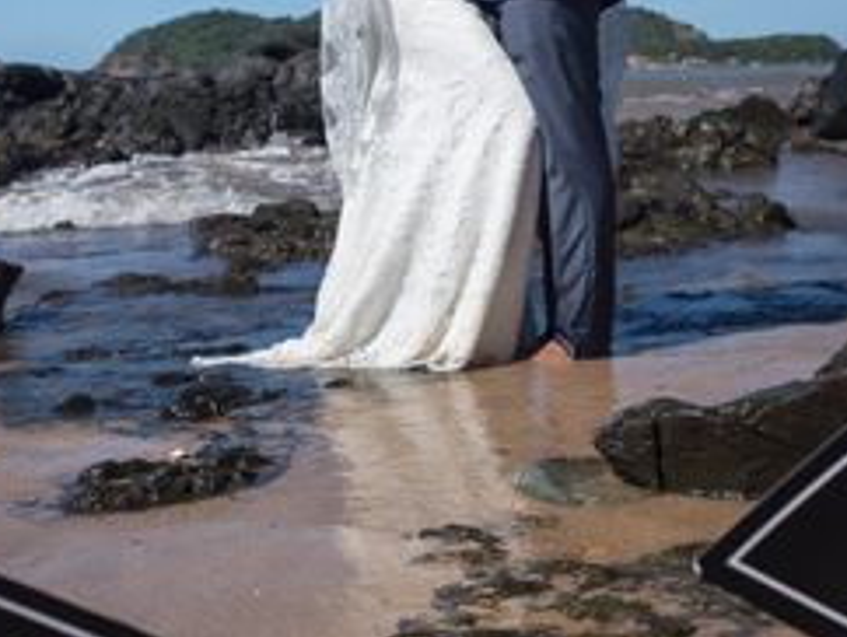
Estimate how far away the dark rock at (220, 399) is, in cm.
526.2
